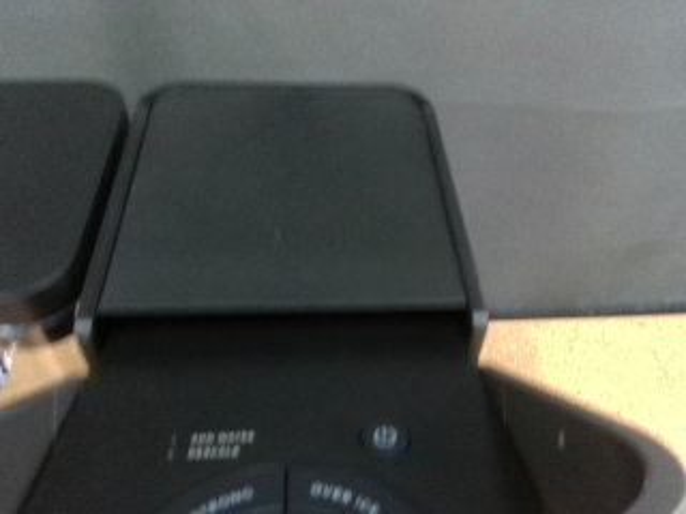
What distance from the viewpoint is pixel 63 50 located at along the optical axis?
408 millimetres

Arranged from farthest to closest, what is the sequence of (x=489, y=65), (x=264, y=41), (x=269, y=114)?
1. (x=489, y=65)
2. (x=264, y=41)
3. (x=269, y=114)

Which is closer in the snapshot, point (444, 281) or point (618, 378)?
point (444, 281)

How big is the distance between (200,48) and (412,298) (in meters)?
0.27

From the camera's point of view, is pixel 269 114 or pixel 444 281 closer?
pixel 444 281

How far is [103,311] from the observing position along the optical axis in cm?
19.0

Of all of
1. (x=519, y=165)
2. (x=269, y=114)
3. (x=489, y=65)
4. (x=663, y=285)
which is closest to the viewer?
(x=269, y=114)

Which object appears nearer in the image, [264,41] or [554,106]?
[264,41]

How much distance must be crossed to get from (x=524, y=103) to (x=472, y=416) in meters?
0.35

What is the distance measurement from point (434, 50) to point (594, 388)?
0.30 meters

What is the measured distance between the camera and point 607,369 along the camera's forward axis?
21.89 inches

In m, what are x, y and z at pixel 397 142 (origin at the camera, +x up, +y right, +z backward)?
(0.044, 0.017, -0.254)

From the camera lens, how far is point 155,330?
186mm

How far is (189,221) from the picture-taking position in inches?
8.56

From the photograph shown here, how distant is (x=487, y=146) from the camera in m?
0.49

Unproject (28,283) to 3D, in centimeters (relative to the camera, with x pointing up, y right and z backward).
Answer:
(-0.8, -9.6, -19.7)

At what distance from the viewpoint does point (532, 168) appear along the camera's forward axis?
0.50 meters

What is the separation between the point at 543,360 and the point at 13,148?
44.6 centimetres

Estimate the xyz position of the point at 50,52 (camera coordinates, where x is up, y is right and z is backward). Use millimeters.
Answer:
(126, -187, -407)

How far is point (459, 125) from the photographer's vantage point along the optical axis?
476 millimetres

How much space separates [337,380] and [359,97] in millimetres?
142

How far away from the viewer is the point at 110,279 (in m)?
0.20

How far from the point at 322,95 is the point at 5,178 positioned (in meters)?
0.12
